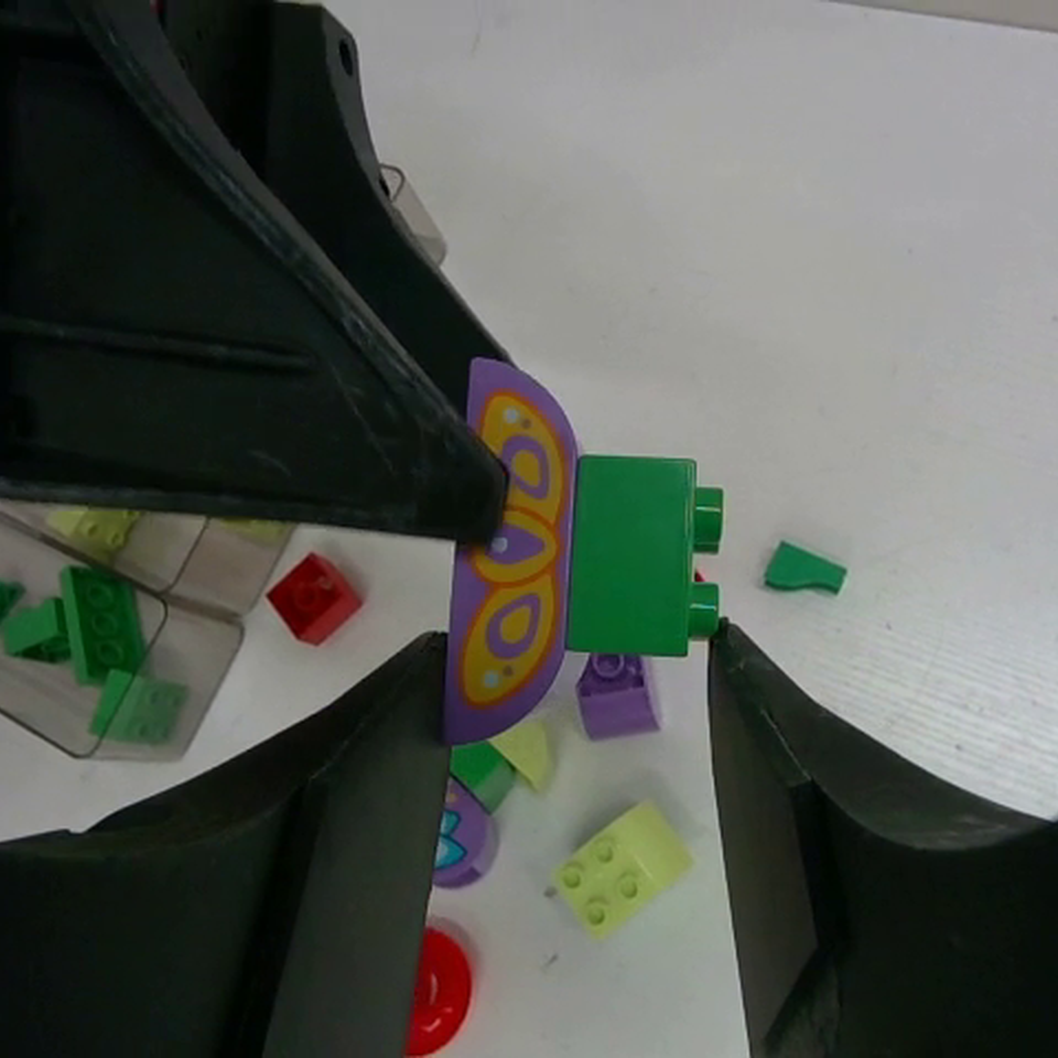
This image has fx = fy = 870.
If the dark green lego at (633, 552) were pushed to the box at (212, 638), would it move closer to the viewer or farther from the viewer? farther
Judging by depth from the camera, is the purple butterfly-printed lego at (505, 552) farther or closer than the box at (212, 638)? closer
From the camera's view, to reach the dark green lego at (633, 552), which way must the box at (212, 638) travel horizontally? right
In comparison with the purple butterfly-printed lego at (505, 552), is the box at (212, 638) positioned left or right in the photo? left
Is the dark green lego at (633, 552) slimmer than 0.04m? yep
